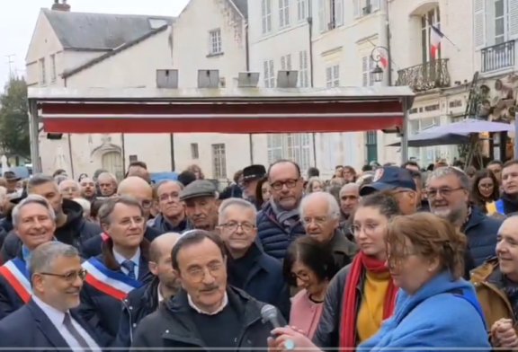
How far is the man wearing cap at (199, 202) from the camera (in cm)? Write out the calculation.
Edges: (199, 179), (199, 228)
Physical size ≈ 37.1 cm
Size in the image = 228 - 179 = 49 px
Focal length ≈ 710 px
Distance = focal length · physical size / size in the image = 710 · 37.1 / 49 = 537.6 cm
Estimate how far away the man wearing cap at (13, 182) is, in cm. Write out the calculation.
Edges: (10, 170), (10, 193)
Physical size ≈ 37.2 cm
Size in the image = 193 - 170 = 23 px
Distance = focal length · physical size / size in the image = 710 · 37.2 / 23 = 1148.3 cm
